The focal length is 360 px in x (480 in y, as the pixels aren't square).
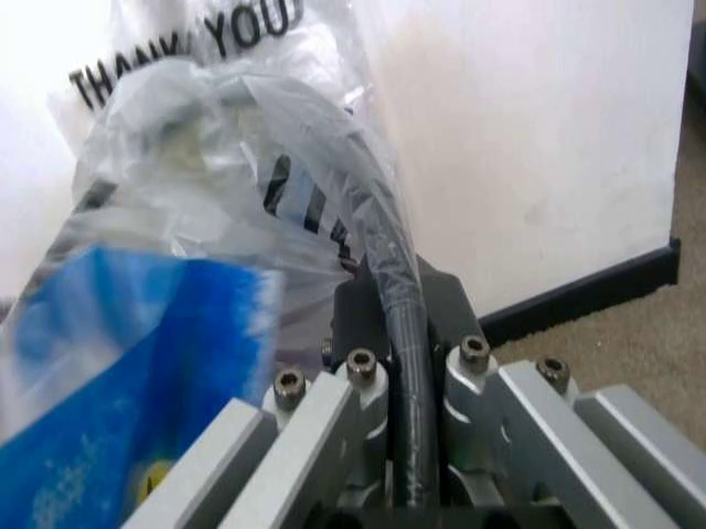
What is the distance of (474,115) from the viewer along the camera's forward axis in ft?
1.370

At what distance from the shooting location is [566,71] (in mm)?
401

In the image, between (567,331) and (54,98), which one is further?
(567,331)

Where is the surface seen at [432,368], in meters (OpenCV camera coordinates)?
(0.022, 0.020, 0.092)

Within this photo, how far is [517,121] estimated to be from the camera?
422 millimetres

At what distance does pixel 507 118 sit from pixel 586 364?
0.280 metres

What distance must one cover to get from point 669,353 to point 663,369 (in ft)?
0.077

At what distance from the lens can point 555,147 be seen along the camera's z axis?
435 millimetres

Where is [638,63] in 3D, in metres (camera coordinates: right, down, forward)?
(0.327, -0.172, 0.401)

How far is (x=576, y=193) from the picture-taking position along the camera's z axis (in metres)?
0.462

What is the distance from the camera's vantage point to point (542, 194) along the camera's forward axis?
46.0 cm

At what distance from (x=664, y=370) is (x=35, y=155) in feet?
2.633

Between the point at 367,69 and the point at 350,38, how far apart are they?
0.097 ft

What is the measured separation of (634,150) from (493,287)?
21.1cm

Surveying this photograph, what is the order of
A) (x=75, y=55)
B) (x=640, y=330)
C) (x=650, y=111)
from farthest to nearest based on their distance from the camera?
1. (x=640, y=330)
2. (x=650, y=111)
3. (x=75, y=55)

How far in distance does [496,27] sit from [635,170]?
241 millimetres

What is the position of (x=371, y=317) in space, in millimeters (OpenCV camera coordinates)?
(6, 11, 100)

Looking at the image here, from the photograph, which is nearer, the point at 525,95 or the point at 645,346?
the point at 525,95

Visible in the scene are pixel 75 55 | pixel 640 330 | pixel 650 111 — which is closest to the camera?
pixel 75 55

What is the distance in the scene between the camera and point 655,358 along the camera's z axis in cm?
46.0

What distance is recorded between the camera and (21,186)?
1.457ft

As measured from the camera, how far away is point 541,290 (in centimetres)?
52.2

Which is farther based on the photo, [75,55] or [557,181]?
[557,181]
